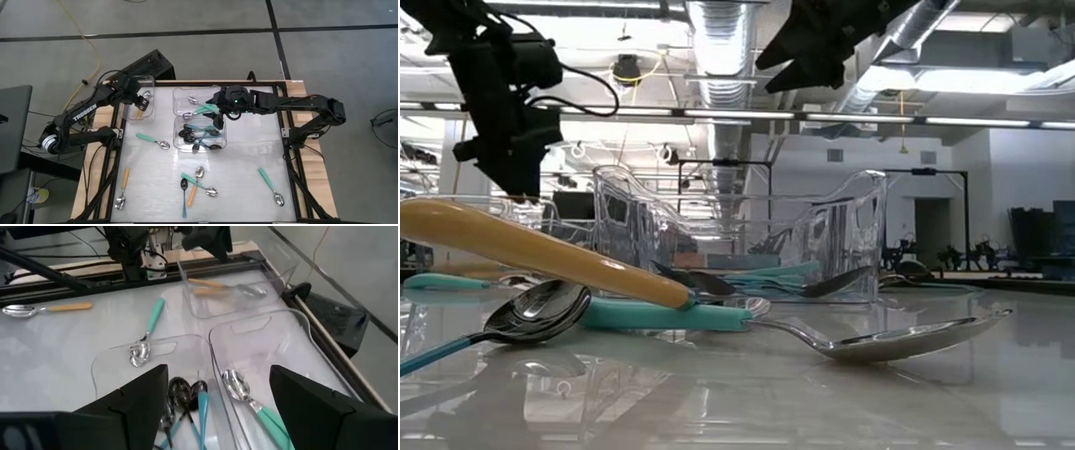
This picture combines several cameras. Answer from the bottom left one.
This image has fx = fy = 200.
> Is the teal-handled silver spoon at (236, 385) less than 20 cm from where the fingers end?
no
